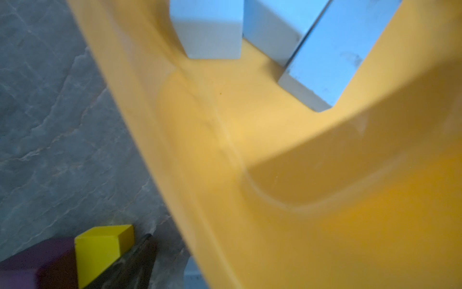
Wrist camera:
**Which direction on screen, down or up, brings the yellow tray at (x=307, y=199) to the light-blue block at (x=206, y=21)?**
up

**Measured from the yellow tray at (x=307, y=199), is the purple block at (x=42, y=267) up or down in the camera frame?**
down

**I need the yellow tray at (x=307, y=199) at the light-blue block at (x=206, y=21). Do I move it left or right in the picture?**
left

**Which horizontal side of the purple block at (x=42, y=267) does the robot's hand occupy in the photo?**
right

